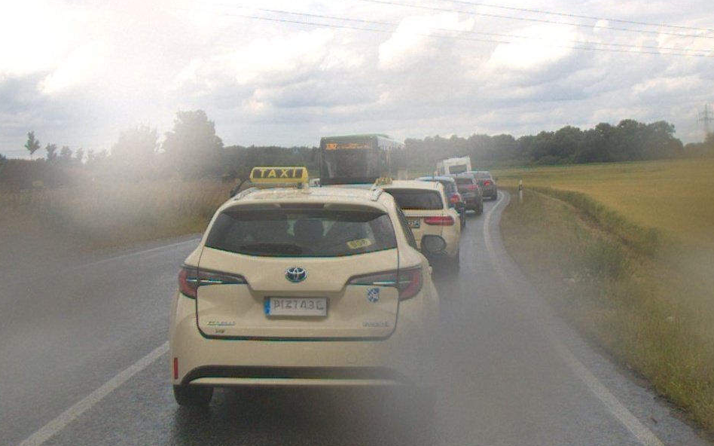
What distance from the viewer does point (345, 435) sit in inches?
281

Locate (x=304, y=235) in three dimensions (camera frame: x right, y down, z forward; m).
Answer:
(-0.34, 0.08, 7.94)

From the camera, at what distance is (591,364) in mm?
10170

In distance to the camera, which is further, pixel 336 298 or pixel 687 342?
pixel 687 342

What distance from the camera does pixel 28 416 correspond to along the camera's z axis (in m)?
7.83

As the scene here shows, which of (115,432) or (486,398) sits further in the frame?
(486,398)

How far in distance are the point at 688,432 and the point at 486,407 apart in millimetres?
1458

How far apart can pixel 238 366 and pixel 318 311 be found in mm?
563

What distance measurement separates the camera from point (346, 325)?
23.4 feet

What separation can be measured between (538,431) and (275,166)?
2.56m

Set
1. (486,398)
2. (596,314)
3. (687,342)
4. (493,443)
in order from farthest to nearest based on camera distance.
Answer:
1. (596,314)
2. (687,342)
3. (486,398)
4. (493,443)

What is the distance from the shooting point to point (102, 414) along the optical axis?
8020 mm

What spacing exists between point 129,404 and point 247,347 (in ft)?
4.89

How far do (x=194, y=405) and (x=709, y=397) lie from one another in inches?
131

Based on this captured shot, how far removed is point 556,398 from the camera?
8.64 meters

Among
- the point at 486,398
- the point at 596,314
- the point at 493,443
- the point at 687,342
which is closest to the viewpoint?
the point at 493,443

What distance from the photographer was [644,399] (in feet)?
28.2

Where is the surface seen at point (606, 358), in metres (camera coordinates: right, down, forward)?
(2.15, 1.11, 10.50)

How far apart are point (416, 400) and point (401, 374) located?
1.03ft

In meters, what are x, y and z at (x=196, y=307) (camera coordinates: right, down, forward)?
(-0.96, 0.48, 7.26)

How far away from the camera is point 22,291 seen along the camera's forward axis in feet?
55.0

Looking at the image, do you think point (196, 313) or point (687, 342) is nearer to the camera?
point (196, 313)

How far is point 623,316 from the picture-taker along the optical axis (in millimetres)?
12802
